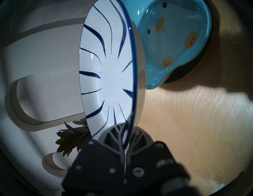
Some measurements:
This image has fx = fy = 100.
**Question:** Depth-wise, the surface at [186, 130] or the dark round dish at [180, 73]: which comes first?
**Answer:** the dark round dish at [180, 73]

**Question:** When you look at this picture and think about how far things are from the camera, which would you say is nearer, the surface at [212, 65] or the surface at [179, 86]?
**Answer:** the surface at [212, 65]

**Question:** Please estimate how far the surface at [179, 86] lies from the dark round dish at [180, 73]. In mm, please.
**Answer:** 34 mm

**Question:** Where along the depth axis is the surface at [185, 99], counting from the camera in mm?
**Answer:** 175 mm

**Question:** the depth at the surface at [148, 133] in mm?
**Answer:** 345 mm

**Question:** How far are the surface at [57, 74] and the surface at [159, 77] from each other in mm?
**Answer:** 1565 mm

**Question:** How far into the scene is the surface at [159, 77], counting from the camera in mm?
**Answer:** 193 mm

**Question:** camera to the surface at [57, 74] distance pls
In mm, please.
**Answer:** 1304 mm

